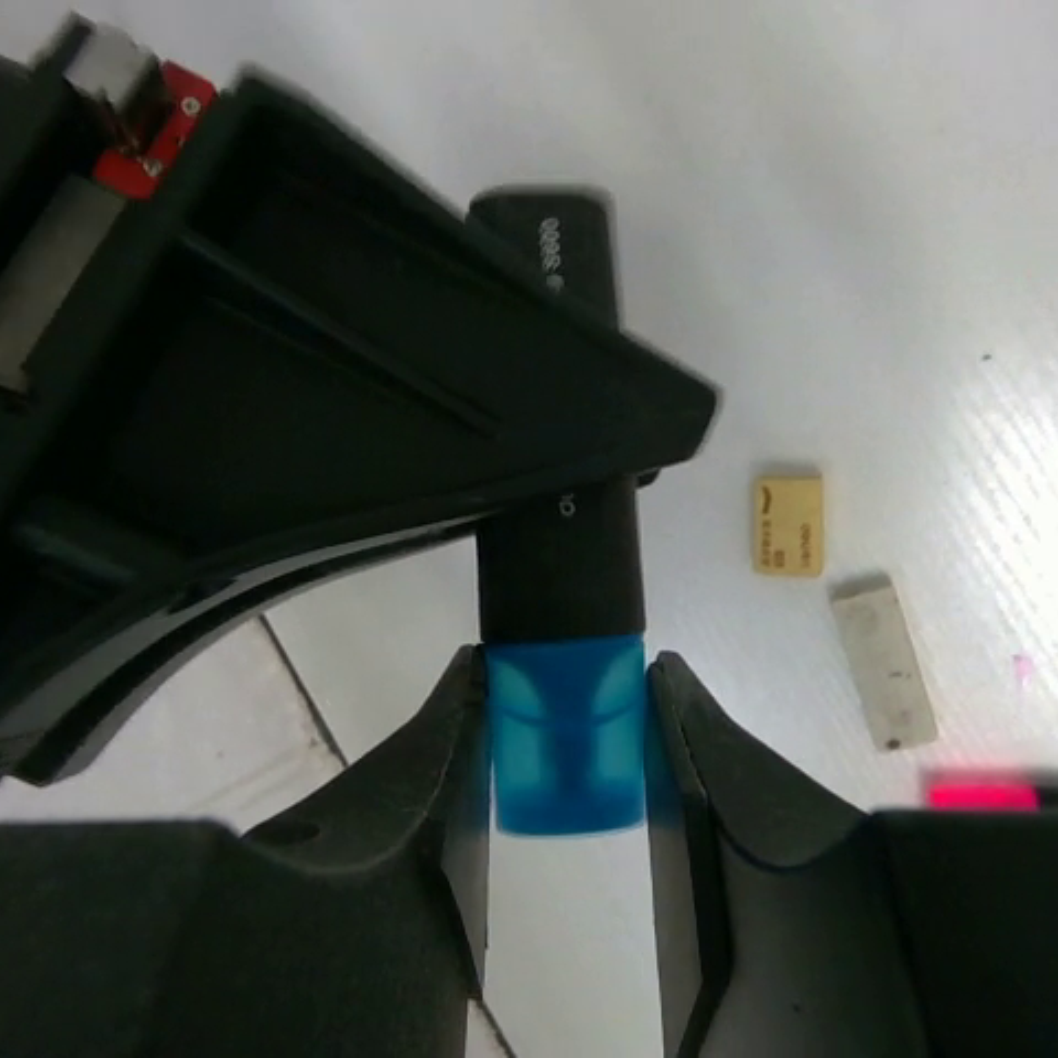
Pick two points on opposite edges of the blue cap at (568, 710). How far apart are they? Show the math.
Physical size ~ 3.1 cm
Endpoints: (565, 642), (574, 834)
Apparent size = sqrt((574 - 565)**2 + (834 - 642)**2) = 192 px
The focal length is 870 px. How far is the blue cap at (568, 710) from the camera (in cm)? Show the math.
Distance = focal length * physical size / apparent size = 870 * 3.1 / 192 = 14.0 cm
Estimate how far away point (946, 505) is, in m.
0.275
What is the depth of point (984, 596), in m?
0.276
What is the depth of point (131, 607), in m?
0.102
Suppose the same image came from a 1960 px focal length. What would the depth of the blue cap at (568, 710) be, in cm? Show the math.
Distance = focal length * physical size / apparent size = 1960 * 3.1 / 192 = 31.6 cm
